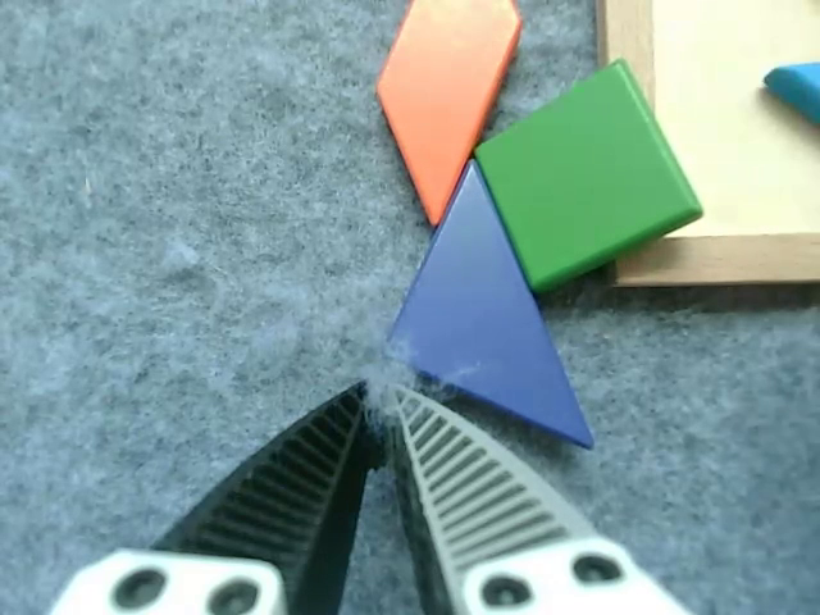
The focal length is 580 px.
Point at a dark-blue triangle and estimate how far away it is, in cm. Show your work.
Position in the image: (484, 322)
Opposite edges: (402, 359), (535, 302)
Span in pixels = √((535 − 402)² + (359 − 302)²) = 145 px
Actual span ≈ 3.0 cm
Distance = focal length × actual span ÷ span in pixels = 580 × 3.0 ÷ 145 = 12.0 cm
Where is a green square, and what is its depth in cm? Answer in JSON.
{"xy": [586, 173], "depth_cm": 11.6}
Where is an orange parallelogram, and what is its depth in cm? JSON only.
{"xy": [449, 83], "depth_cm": 12.6}
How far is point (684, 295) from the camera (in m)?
0.128
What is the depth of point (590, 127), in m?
0.116
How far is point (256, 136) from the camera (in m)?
0.137
